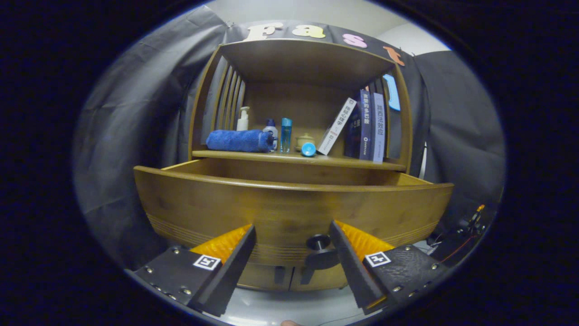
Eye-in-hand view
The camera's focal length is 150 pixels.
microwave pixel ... Not in the image
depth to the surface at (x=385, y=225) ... 15.2 cm
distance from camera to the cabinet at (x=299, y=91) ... 59.6 cm
